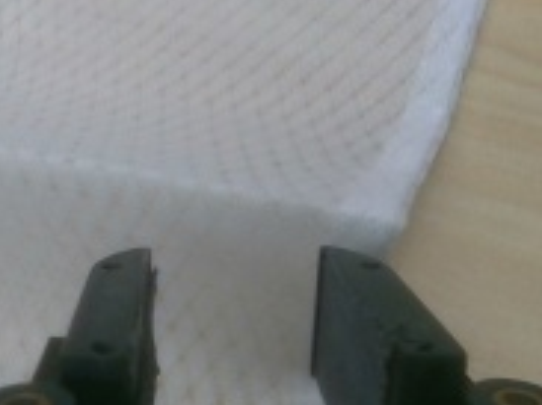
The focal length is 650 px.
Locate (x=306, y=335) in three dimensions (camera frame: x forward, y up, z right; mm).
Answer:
(135, -28, 7)

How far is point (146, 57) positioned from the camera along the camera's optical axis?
181mm

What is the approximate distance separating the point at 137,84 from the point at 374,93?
63 millimetres

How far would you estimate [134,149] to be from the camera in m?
0.16

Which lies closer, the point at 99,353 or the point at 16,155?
the point at 99,353

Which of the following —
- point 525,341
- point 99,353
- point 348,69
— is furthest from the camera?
point 348,69

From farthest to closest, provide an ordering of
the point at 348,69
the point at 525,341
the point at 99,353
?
the point at 348,69 → the point at 525,341 → the point at 99,353

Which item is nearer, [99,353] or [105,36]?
[99,353]

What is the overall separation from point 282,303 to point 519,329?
0.170 ft

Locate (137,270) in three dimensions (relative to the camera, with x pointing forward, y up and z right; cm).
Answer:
(9.6, -1.0, -2.0)

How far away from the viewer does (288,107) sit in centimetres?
17.2

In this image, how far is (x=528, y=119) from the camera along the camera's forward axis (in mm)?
165

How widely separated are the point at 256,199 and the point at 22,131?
2.74 inches

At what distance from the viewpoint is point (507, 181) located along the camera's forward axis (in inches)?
6.26

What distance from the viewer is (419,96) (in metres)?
0.17

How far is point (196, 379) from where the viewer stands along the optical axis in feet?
0.44

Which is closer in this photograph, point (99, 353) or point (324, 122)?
point (99, 353)

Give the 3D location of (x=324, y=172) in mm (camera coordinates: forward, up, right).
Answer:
(156, 7, 12)

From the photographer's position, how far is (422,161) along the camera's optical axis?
160 millimetres

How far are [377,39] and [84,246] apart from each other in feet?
0.30

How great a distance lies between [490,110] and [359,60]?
0.03 metres

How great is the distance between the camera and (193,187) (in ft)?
0.51

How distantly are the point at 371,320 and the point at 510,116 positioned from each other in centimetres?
9.9
